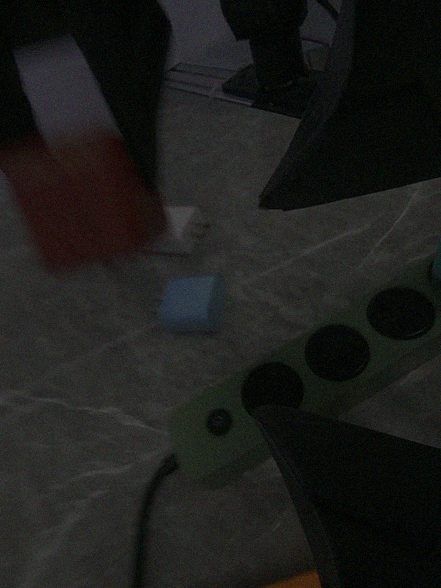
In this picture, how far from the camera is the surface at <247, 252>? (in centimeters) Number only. 32.4
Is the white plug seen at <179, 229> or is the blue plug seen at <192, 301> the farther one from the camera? white plug
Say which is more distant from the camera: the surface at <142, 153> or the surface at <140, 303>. surface at <140, 303>
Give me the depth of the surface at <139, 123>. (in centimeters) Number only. 15.9
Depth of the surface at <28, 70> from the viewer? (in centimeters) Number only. 52.9
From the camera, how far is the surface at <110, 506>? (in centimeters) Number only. 22.9
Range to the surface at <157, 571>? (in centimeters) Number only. 20.0
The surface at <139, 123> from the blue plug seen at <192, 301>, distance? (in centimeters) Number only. 14.1
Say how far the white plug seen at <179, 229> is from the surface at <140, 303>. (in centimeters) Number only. 7.8
